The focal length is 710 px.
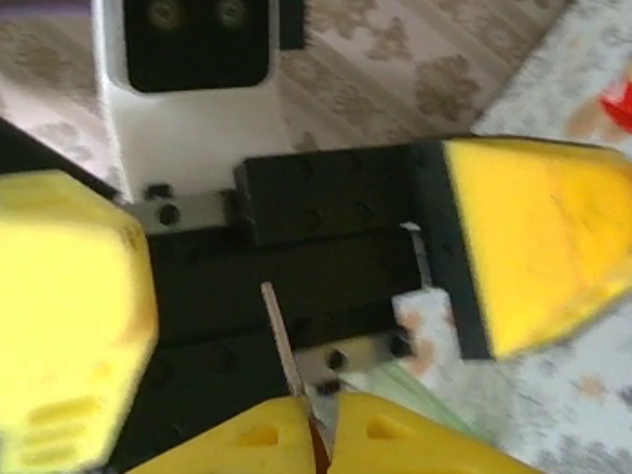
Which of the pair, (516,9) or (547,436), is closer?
(547,436)

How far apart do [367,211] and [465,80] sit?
1.772 feet

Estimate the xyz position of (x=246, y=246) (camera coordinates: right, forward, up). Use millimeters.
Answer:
(-18, 188, -2)

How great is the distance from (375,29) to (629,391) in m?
0.442

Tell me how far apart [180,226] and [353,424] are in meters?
0.110

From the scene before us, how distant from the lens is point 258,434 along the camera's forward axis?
0.273ft

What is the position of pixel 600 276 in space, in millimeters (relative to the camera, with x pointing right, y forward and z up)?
(59, 148, -8)

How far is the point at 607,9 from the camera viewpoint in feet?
1.800

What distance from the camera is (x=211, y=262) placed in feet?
0.586

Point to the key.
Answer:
(278, 338)

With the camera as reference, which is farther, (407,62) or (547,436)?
(407,62)

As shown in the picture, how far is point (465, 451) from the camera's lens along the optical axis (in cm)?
7.7

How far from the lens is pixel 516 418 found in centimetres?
38.9

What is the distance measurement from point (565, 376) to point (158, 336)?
10.51 inches

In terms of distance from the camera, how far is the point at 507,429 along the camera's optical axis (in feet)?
1.280

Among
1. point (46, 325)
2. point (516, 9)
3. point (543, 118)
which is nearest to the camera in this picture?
point (46, 325)

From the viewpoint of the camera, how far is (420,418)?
8.4cm

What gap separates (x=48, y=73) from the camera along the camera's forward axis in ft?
2.158
